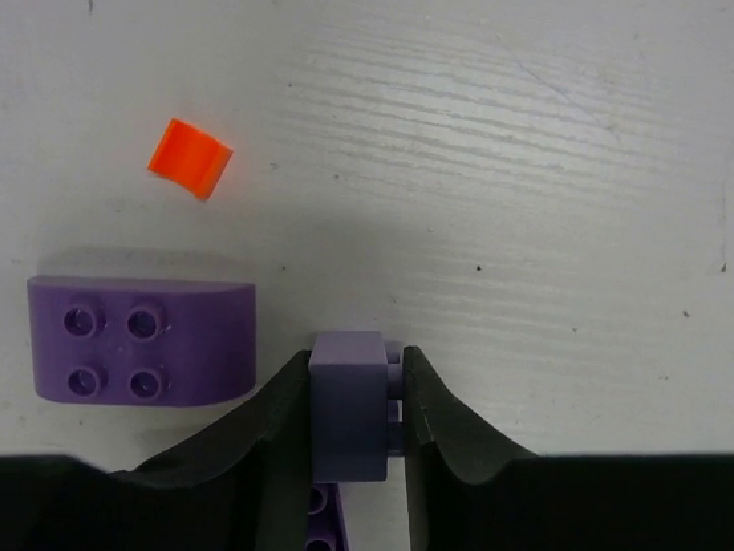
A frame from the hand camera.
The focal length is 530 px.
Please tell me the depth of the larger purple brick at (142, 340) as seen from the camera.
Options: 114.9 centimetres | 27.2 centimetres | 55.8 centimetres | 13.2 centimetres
13.2 centimetres
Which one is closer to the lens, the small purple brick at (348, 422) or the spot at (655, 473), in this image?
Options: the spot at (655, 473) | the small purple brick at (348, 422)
the spot at (655, 473)
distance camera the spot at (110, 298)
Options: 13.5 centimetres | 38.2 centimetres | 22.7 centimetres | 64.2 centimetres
13.5 centimetres
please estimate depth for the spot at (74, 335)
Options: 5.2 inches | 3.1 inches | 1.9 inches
5.2 inches
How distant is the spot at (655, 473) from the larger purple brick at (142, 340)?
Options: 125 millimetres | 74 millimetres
125 millimetres
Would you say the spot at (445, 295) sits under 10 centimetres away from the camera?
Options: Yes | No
No
